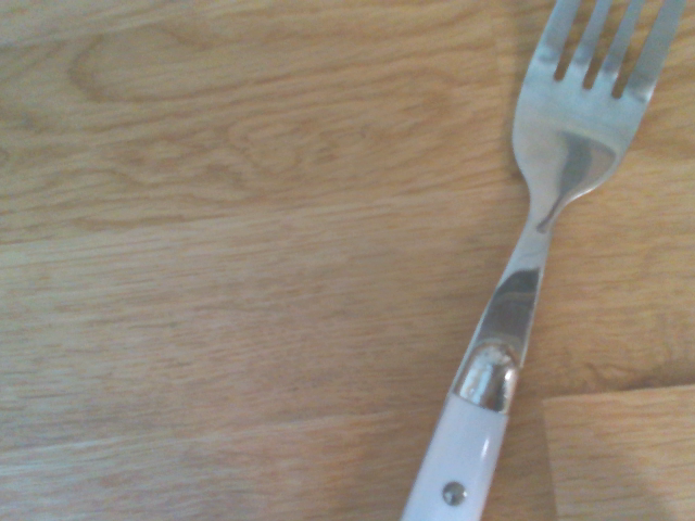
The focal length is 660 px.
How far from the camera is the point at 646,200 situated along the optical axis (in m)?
0.158

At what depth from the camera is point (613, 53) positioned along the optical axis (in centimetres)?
15.8

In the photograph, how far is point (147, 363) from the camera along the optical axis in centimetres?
16.9

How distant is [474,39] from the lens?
16.5cm

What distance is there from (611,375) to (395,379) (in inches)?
2.00

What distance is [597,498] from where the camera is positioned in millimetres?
155

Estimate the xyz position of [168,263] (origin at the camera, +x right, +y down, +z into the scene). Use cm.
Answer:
(-4.6, 0.2, 17.0)

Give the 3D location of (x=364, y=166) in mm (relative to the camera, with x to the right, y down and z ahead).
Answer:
(4, -22, 165)

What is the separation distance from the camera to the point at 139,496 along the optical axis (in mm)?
168

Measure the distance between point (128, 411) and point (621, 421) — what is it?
0.396 feet

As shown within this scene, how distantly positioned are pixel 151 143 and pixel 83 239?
3.1 centimetres

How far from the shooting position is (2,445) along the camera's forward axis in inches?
6.79

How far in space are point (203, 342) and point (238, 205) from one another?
0.036 meters

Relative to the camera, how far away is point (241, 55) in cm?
17.0

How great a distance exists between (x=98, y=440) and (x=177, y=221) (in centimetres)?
5.9

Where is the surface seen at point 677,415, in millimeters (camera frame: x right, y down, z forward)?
(76, 37, 153)

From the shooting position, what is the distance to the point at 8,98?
177 millimetres

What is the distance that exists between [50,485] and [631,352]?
0.486 feet
